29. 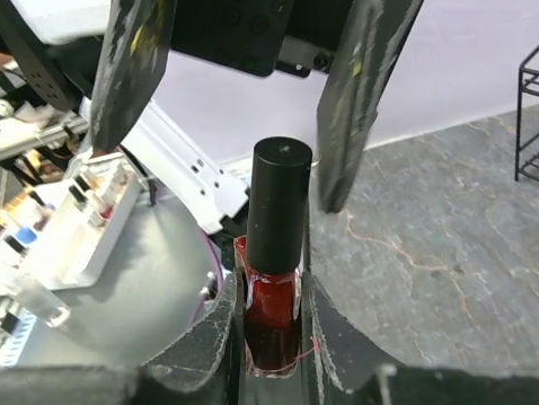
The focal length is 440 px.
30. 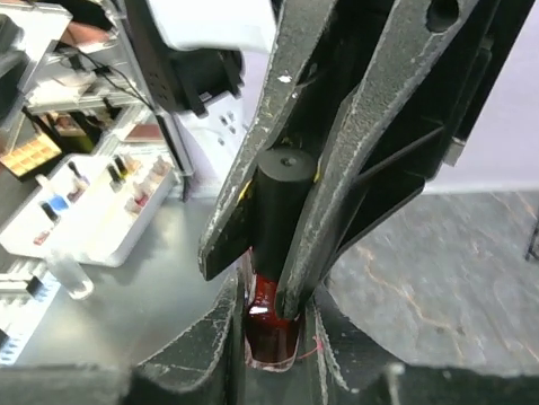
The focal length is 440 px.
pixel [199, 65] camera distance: 45.1 cm
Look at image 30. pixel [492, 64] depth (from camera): 13.3 cm
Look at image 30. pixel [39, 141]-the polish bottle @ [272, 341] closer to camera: the polish bottle @ [272, 341]
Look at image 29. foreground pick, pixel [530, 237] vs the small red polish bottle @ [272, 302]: the small red polish bottle @ [272, 302]
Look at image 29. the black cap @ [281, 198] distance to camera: 10.9 cm
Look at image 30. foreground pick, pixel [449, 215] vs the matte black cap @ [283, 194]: the matte black cap @ [283, 194]
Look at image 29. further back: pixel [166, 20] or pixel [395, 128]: pixel [395, 128]
